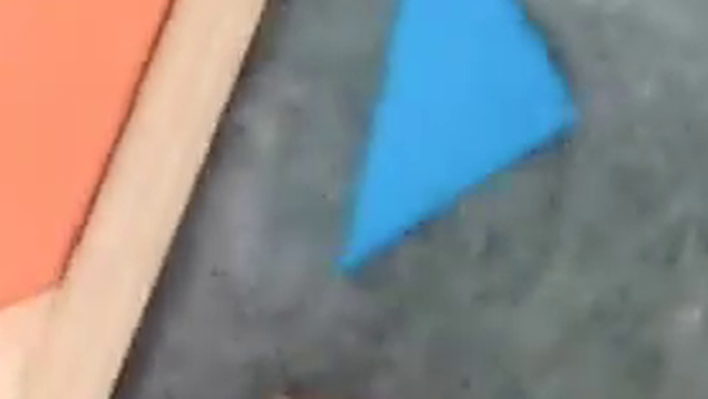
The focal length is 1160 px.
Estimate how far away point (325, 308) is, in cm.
15.4
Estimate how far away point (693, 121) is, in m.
0.15
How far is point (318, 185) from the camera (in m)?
0.15
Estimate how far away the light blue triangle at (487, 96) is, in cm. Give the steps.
True size ~ 2.4 cm
Edge pixels: (385, 73), (574, 116)
Size in the image = sqrt((574 - 385)**2 + (116 - 73)**2) = 194 px
Distance = focal length * true size / size in the image = 1160 * 2.4 / 194 = 14.4 cm
